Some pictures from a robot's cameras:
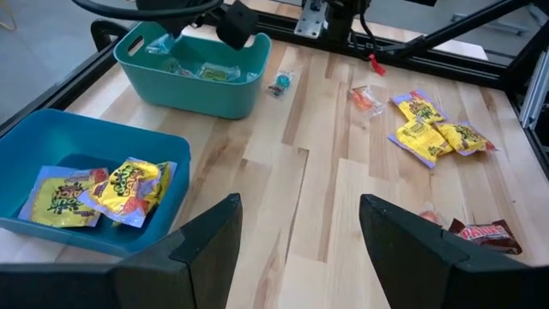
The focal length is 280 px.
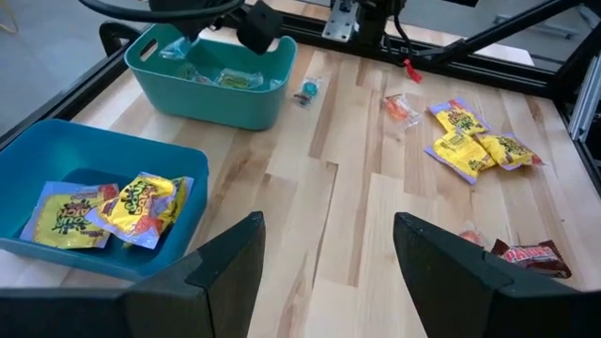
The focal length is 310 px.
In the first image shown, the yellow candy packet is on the right.
